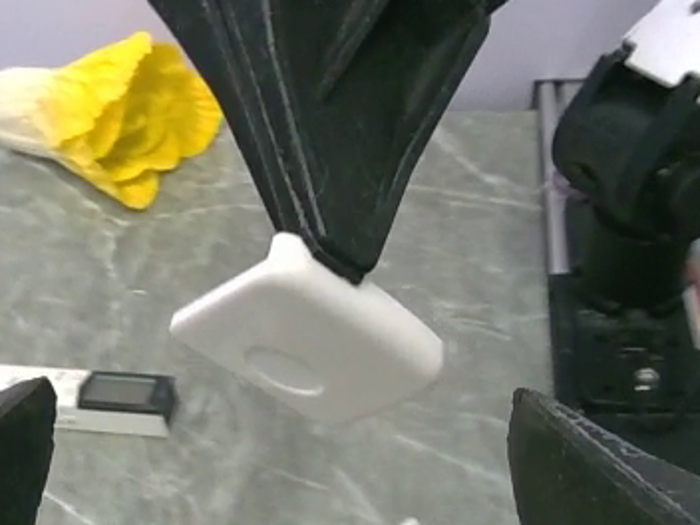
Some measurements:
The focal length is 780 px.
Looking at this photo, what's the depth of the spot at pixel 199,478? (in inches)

Somewhere near 16.5 inches.

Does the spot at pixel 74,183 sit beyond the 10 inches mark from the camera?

yes

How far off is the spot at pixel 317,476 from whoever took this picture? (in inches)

Approximately 16.4 inches.

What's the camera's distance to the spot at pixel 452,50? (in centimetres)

17.8 centimetres.

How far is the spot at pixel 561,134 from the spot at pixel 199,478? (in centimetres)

Roughly 27.4 centimetres in a straight line.

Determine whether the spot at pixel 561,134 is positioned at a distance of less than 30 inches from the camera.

yes

